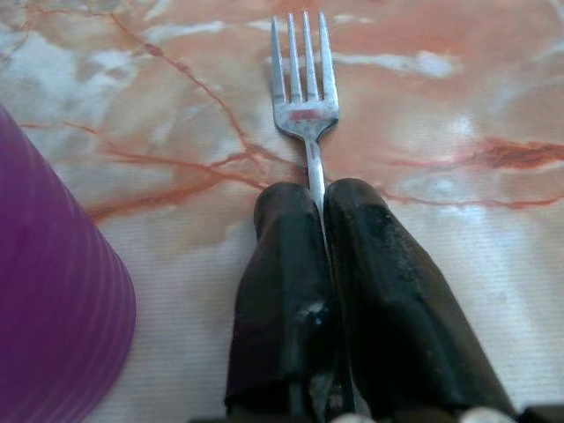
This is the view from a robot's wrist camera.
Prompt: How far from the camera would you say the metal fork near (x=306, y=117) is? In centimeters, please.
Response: 12.6

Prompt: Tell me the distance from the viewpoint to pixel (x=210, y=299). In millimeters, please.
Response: 100

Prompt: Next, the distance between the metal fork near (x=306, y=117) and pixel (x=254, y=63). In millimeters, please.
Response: 37

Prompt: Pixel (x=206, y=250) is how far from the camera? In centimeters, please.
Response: 10.8

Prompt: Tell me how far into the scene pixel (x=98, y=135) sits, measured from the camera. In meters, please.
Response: 0.135

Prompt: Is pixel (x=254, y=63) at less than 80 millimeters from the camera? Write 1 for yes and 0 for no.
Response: 0

